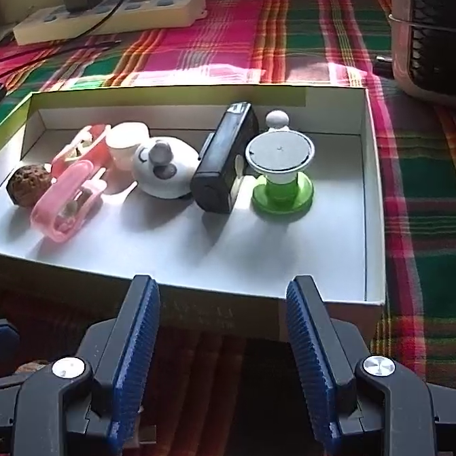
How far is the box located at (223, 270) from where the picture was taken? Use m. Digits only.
0.195
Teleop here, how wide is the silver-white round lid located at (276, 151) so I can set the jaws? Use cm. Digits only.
3.4
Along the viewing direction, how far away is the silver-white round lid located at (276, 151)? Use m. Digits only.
0.205
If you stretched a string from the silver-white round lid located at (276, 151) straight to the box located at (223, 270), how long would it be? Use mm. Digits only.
64
